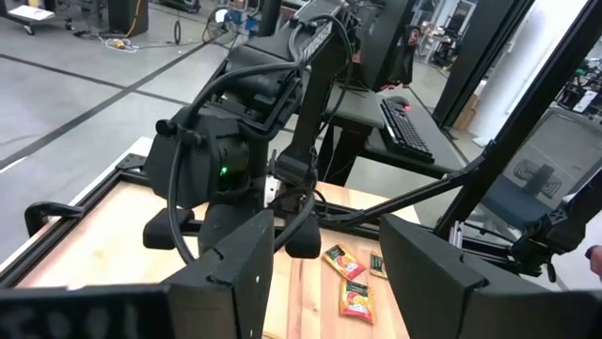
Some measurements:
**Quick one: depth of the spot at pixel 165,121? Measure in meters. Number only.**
0.226

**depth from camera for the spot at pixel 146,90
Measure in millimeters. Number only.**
2842

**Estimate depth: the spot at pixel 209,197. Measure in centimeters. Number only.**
23.3

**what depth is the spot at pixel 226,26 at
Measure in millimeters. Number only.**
4579

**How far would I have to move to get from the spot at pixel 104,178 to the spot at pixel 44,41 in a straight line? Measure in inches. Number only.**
144.5

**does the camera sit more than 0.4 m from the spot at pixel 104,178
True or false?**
true

